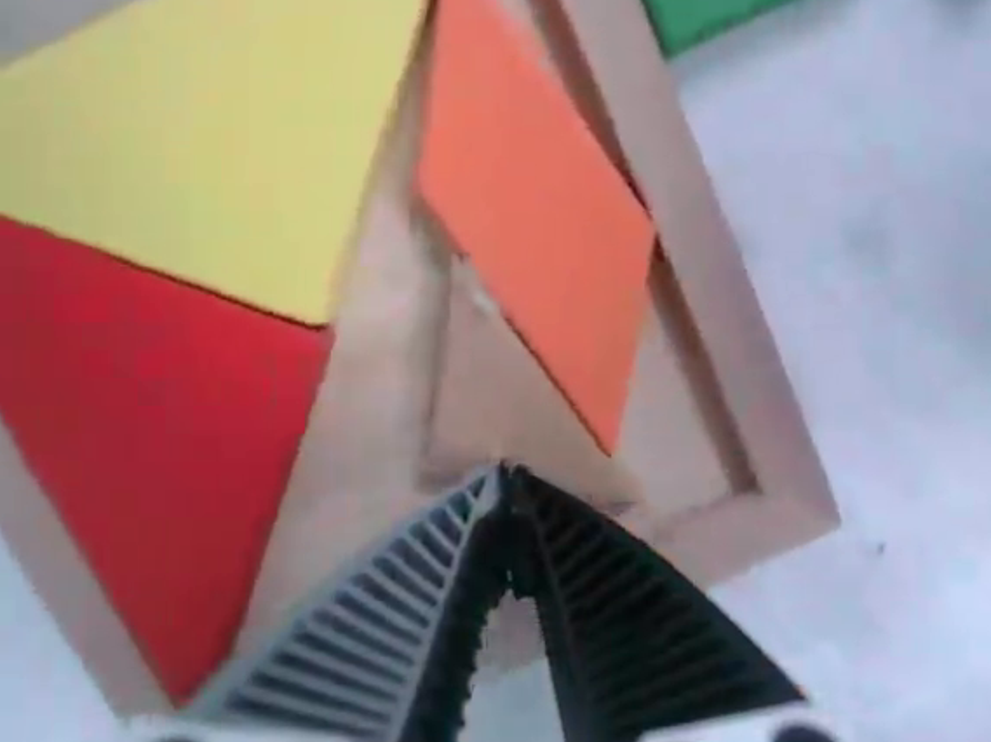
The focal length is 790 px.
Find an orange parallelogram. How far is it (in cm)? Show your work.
Pixel: (532, 220)
Endpoints: (454, 246), (604, 150)
Size in the image = √((604 − 454)² + (246 − 150)²) = 178 px
Physical size ≈ 2.4 cm
Depth = focal length × physical size / size in the image = 790 × 2.4 / 178 = 10.7 cm
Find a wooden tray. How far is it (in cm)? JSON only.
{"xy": [706, 290], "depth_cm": 11.1}
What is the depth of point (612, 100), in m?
0.104
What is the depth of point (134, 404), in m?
0.110
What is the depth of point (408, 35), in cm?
10.0
